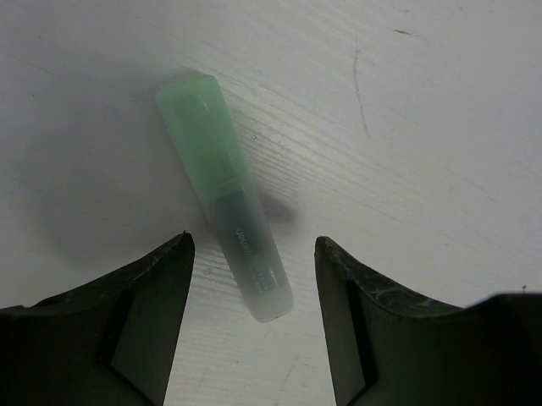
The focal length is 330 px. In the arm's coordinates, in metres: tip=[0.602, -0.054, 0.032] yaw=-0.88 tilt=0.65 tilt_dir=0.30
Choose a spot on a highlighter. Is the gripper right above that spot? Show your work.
Highlighter: pixel (192, 107)
Going straight down, the gripper lands at: (252, 243)
Gap right in the image: about -0.024 m
Gap up in the image: about 0.059 m
Image right, in the arm's axes = (cos(yaw), sin(yaw)) = (cos(-0.88), sin(-0.88)) = (0.637, -0.771)
Image up, in the arm's axes = (-sin(yaw), cos(yaw)) = (0.771, 0.637)
Move = gap right * image right + gap up * image up = -0.024 * (0.637, -0.771) + 0.059 * (0.771, 0.637) = (0.030, 0.056) m
New position = tip + move = (0.602, -0.054) + (0.030, 0.056) = (0.632, 0.002) m
Length of the move = sqrt(0.030^2 + 0.056^2) = 0.064 m
Lined up (within 0.02 m)? 0.064 >= 0.02, so no
